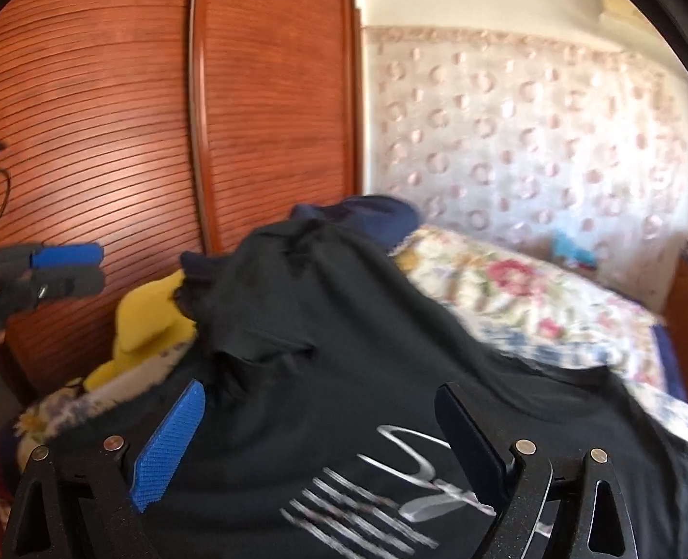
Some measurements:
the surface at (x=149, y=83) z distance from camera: 496 mm
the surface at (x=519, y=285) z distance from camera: 956 mm
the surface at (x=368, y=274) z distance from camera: 283 mm
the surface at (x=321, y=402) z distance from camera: 206 mm
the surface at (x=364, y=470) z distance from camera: 174 mm
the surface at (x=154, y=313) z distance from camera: 437 mm
